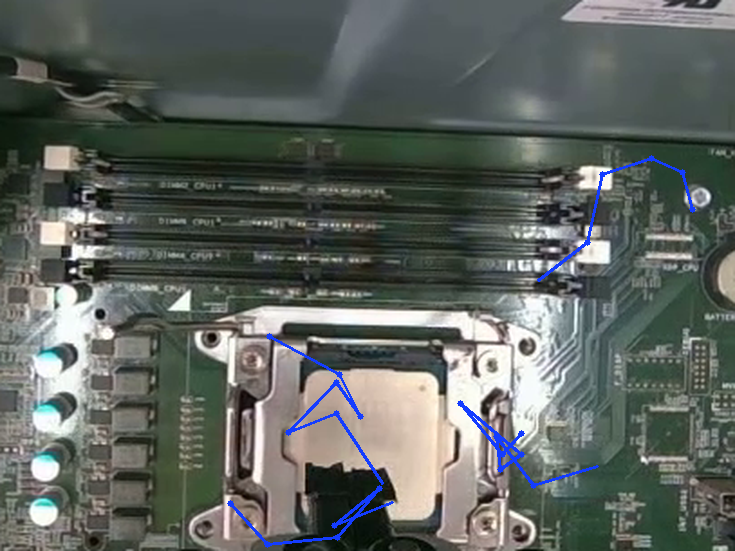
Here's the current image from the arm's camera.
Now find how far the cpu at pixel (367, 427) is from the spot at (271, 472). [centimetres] 3.1 cm
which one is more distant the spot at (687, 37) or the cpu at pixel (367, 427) the cpu at pixel (367, 427)
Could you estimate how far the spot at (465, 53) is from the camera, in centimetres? 13.5 cm
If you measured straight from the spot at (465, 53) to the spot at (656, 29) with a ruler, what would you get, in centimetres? 3.3 cm
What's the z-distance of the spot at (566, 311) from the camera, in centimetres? 22.6 cm
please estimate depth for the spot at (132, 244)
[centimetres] 20.5 cm
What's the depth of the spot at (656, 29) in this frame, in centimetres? 11.9 cm
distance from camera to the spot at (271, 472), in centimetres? 20.9 cm
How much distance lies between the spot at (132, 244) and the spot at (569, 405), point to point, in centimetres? 14.1 cm
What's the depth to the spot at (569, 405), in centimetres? 22.8 cm
